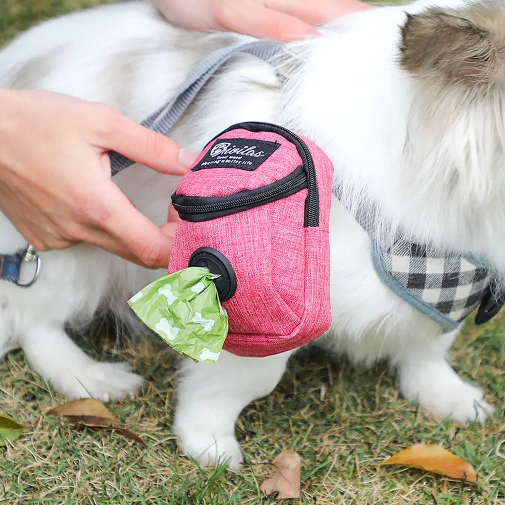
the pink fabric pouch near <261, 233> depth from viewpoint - 0.523 metres
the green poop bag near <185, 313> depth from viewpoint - 0.514 metres
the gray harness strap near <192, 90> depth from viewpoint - 0.661 metres
